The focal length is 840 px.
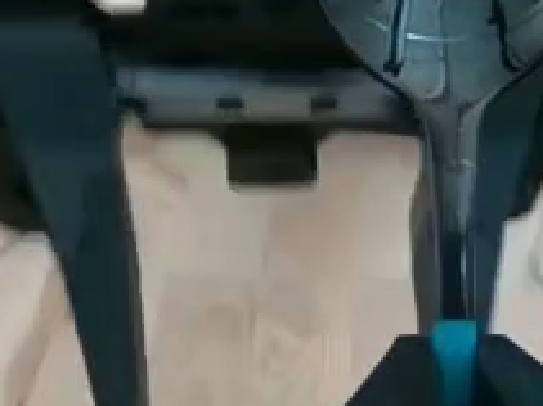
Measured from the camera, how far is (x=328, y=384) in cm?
38.1

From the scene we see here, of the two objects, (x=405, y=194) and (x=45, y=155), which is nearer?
(x=45, y=155)

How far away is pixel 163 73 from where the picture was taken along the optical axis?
173 mm

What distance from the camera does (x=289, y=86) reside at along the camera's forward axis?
0.173 metres

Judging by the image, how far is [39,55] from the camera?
0.148m

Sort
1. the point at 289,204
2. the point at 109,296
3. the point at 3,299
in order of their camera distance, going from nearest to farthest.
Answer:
the point at 109,296 → the point at 3,299 → the point at 289,204

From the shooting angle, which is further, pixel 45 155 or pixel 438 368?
pixel 45 155

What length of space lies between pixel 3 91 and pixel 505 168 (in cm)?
8.9

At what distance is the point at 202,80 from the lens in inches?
6.83

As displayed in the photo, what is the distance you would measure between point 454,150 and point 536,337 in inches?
12.50

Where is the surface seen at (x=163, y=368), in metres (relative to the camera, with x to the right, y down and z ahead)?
(-0.048, 0.076, 0.386)

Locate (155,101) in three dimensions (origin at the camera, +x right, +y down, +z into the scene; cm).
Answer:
(-2.3, -2.1, 17.7)

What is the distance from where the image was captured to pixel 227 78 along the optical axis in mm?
173

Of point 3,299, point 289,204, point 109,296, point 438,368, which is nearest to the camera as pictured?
point 438,368

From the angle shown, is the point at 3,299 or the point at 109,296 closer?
the point at 109,296

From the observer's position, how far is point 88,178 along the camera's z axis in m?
0.146

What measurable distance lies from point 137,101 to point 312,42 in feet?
0.127

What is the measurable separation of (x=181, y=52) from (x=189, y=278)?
0.865 ft

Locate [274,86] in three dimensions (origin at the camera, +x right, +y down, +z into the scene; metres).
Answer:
(0.001, -0.024, 0.173)

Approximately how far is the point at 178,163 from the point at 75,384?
15.3 centimetres

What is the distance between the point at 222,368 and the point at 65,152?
0.831 ft

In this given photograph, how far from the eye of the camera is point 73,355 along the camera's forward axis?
390mm

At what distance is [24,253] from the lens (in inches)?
17.09
